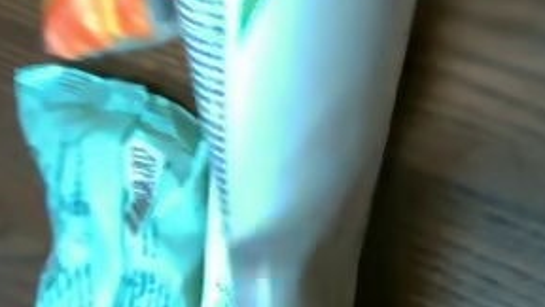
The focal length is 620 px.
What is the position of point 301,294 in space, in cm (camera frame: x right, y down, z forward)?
(0.6, 2.7, 11.7)

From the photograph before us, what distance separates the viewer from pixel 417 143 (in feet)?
0.44

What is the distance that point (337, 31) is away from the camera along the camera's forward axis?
0.312 ft

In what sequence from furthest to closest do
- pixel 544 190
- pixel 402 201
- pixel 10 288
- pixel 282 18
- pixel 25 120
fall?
1. pixel 10 288
2. pixel 25 120
3. pixel 402 201
4. pixel 544 190
5. pixel 282 18

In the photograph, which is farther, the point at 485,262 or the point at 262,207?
the point at 485,262

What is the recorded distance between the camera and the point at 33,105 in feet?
0.65

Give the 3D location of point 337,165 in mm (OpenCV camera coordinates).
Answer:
(12, 2, 107)

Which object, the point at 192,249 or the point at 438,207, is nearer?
the point at 438,207

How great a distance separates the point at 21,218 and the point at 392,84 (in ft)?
0.67

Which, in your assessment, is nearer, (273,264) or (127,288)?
(273,264)

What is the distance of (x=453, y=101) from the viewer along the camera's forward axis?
0.412ft

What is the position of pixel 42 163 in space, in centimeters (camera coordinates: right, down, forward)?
(-7.1, 0.3, 19.7)

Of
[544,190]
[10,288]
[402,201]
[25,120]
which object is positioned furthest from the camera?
[10,288]

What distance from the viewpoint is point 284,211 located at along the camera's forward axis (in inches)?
4.26

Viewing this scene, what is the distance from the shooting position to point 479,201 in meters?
0.13

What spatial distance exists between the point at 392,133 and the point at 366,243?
3.0 cm

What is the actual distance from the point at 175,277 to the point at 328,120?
8.8 cm

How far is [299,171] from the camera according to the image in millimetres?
105

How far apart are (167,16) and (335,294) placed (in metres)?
0.07

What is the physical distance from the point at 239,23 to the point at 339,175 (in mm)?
32

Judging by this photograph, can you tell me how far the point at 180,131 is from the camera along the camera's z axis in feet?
0.55

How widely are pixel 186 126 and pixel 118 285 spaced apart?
52 mm

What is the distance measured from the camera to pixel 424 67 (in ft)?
0.42
